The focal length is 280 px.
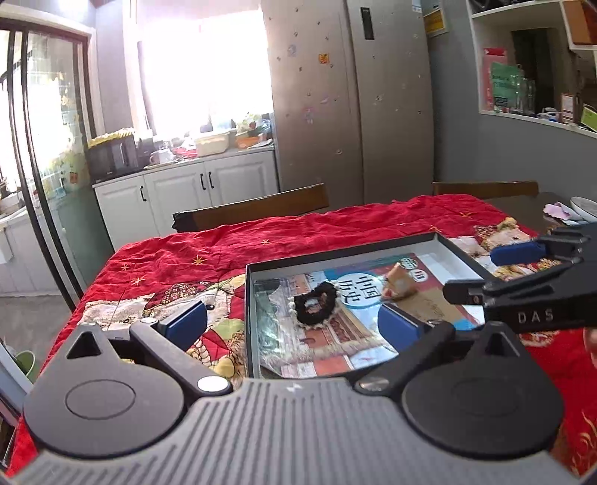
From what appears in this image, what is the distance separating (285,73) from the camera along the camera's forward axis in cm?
119.0

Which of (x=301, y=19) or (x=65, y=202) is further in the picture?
(x=65, y=202)

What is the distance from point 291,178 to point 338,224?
0.896 meters

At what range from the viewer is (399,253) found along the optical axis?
428mm

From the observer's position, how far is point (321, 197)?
2.657 feet

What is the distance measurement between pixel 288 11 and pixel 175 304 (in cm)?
140.2

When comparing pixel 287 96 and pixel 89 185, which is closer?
pixel 287 96

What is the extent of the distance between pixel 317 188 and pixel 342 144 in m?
0.681

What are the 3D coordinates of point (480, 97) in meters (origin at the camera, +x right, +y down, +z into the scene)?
(0.902, -0.681, 1.003)

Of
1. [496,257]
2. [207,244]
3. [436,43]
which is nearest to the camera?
[496,257]

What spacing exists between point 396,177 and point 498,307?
1471mm

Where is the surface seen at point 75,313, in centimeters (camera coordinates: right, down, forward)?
(-39.0, 13.5, 36.3)

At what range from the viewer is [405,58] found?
1.196m

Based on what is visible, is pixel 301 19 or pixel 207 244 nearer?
pixel 207 244

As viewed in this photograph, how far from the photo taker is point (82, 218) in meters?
1.619

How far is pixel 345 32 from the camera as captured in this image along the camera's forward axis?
111.8 cm

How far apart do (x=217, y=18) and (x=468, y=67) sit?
1.811m

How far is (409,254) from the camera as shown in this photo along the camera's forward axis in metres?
0.427

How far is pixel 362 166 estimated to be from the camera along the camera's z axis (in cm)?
143.1

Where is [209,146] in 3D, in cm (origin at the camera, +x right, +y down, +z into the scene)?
(-57.9, -61.3, 175.0)

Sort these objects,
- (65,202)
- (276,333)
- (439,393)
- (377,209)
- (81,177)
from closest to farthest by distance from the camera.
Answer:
(439,393) < (276,333) < (377,209) < (65,202) < (81,177)

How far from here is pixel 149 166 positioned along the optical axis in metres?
1.687

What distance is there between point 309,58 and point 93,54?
6.115ft
